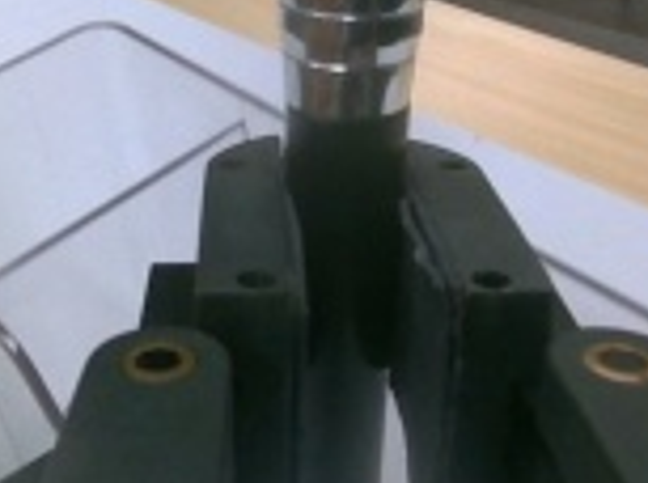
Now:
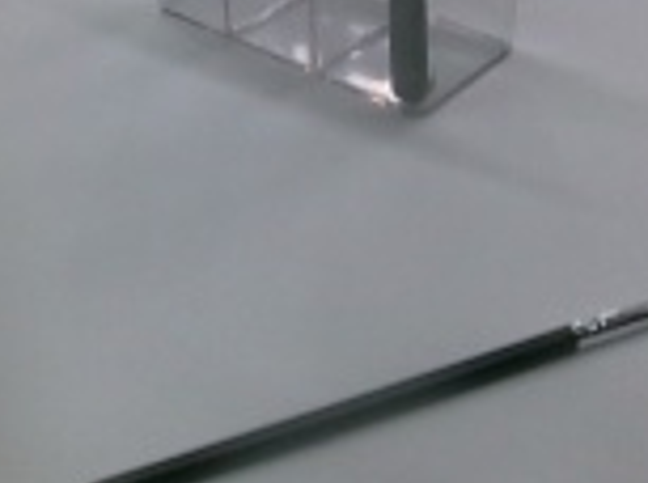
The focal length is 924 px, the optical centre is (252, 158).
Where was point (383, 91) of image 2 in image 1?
out of view
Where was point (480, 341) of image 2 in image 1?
out of view
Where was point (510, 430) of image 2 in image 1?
out of view
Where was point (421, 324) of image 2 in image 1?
out of view
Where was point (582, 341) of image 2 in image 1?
out of view
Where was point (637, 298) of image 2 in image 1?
out of view
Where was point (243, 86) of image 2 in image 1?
out of view
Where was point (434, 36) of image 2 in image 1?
out of view
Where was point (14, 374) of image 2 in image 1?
out of view
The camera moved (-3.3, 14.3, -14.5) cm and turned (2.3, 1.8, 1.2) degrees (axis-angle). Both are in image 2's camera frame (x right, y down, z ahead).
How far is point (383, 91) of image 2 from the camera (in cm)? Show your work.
In image 1: out of view, so can't triangulate
Depth by eye ≈ 29.2 cm
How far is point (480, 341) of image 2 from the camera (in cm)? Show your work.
In image 1: out of view, so can't triangulate
Depth by eye ≈ 21.4 cm
